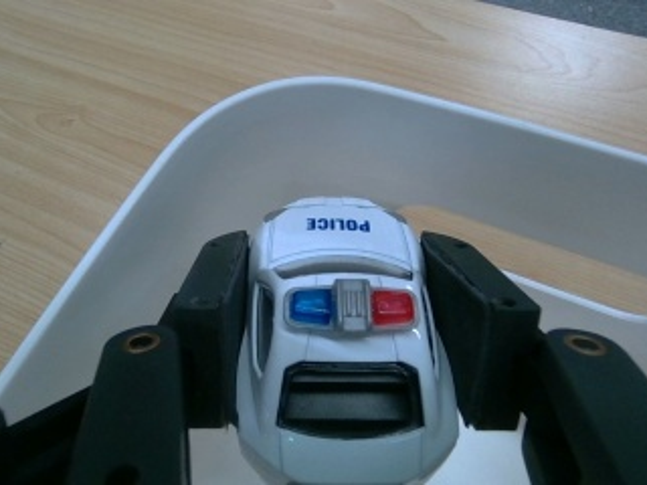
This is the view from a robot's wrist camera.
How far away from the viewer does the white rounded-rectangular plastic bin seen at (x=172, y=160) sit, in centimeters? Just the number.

9.0

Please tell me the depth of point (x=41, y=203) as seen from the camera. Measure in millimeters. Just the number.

254

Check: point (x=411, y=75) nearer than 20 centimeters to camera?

Nope

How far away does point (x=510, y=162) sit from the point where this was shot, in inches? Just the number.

4.0

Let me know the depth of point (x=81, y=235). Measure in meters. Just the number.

0.245

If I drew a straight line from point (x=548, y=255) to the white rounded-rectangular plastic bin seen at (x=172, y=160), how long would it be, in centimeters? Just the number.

21.6

